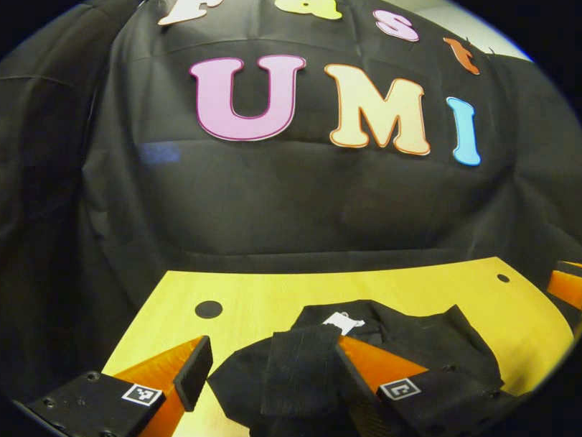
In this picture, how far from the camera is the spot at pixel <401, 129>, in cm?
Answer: 58.3
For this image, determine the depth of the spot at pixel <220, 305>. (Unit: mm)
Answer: 372
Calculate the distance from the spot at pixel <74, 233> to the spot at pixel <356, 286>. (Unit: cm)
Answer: 76.2
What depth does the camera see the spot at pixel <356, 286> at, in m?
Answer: 0.470
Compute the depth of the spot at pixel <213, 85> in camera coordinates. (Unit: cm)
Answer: 50.3
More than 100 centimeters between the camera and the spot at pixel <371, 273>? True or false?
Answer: False.
